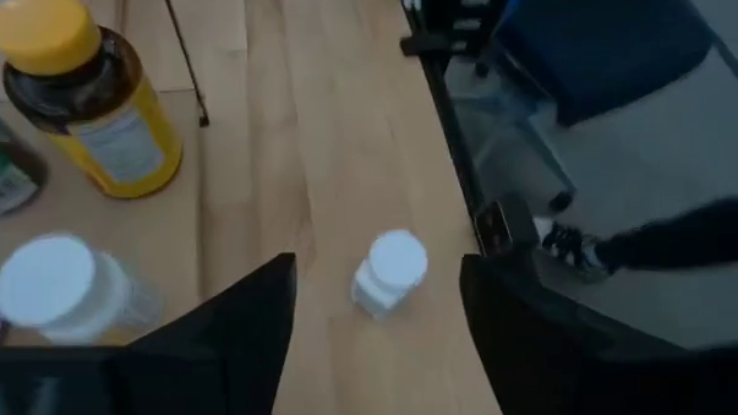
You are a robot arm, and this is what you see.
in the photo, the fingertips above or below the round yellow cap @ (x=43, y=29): below
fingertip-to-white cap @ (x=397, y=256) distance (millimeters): 160
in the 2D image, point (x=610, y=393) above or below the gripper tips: below
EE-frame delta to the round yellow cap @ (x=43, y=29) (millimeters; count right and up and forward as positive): (-164, 72, 118)
